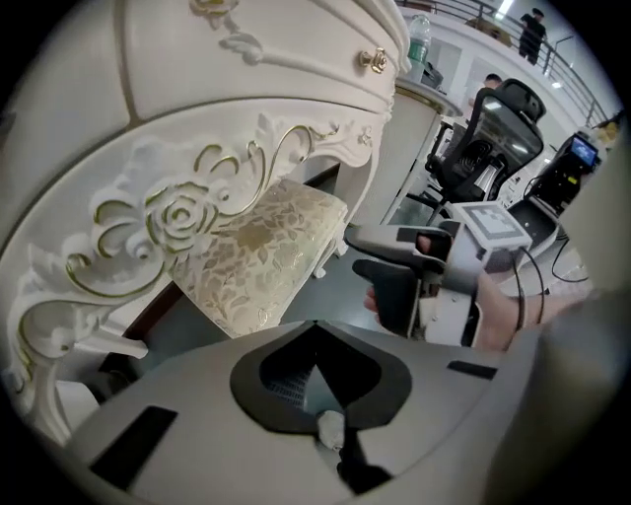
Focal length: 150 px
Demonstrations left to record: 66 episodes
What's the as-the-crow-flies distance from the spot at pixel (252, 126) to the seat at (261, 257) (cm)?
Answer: 16.8 centimetres
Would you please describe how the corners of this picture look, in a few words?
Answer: Dark, with a rounded fisheye vignette
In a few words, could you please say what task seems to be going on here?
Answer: Operating hand-held grippers near ornate white furniture
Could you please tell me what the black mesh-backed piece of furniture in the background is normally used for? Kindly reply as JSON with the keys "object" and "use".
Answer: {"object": "office chair", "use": "sitting on, usually at a desk"}
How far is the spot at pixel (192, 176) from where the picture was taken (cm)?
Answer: 6.1 centimetres
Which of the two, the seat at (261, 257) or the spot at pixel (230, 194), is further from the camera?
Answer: the seat at (261, 257)
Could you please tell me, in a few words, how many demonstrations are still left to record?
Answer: 66 episodes
